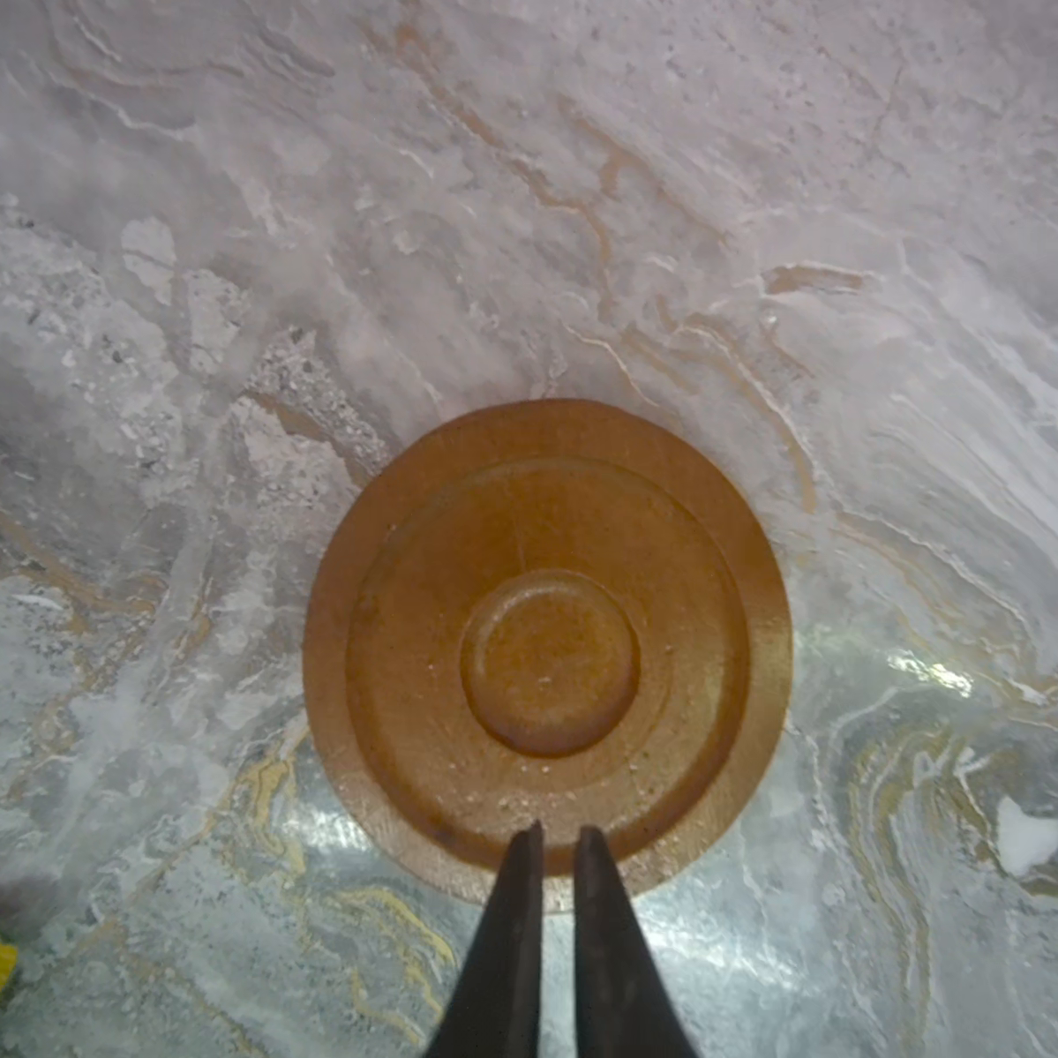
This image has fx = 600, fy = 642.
will need to grip the brown wooden disc at (545,652), how wide is it
a) 10.8 cm b) 6.3 cm
a
